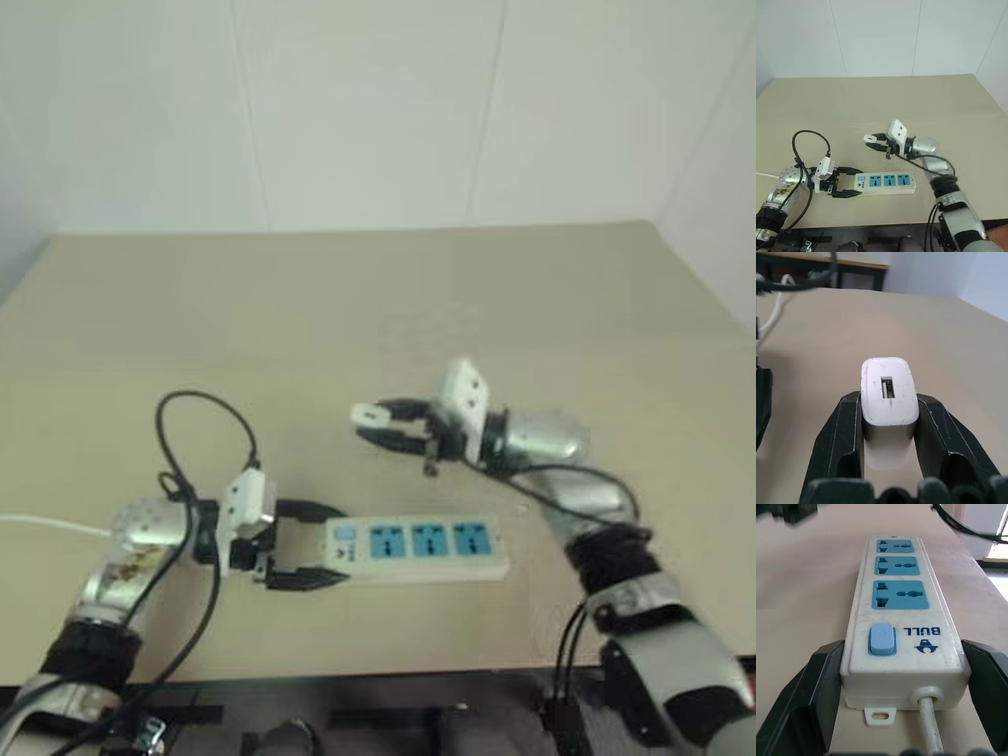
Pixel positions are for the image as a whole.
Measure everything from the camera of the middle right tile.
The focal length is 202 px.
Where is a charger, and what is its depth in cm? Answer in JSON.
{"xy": [889, 404], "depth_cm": 7.8}
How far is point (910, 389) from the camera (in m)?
0.083
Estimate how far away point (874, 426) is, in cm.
7.4
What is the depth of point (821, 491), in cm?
4.6
